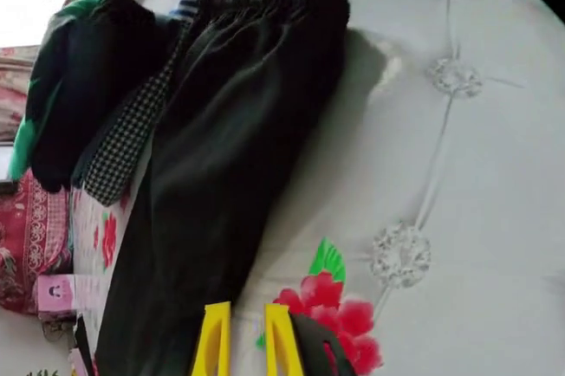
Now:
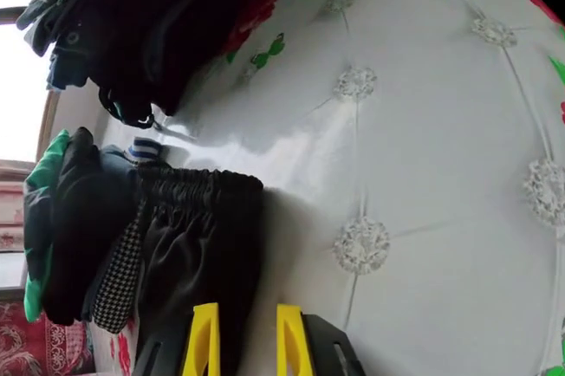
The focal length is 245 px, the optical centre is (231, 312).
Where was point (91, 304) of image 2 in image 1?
[85, 166]
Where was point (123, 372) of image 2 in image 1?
[105, 263]
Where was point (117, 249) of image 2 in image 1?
[132, 100]
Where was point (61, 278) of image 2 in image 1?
[56, 124]
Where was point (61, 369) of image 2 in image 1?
[37, 268]
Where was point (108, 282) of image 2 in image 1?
[111, 139]
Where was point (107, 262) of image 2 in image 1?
[115, 113]
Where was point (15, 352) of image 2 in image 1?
out of view
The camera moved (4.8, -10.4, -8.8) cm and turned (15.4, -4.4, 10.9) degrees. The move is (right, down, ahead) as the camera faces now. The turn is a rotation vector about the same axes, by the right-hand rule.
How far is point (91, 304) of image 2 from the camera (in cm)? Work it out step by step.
Match in image 1: (85, 166)
Lens distortion: too large to triangulate
Depth ≈ 58.4 cm
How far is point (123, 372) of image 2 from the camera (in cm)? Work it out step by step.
Match in image 1: (105, 263)
Lens distortion: too large to triangulate
Depth ≈ 84.1 cm
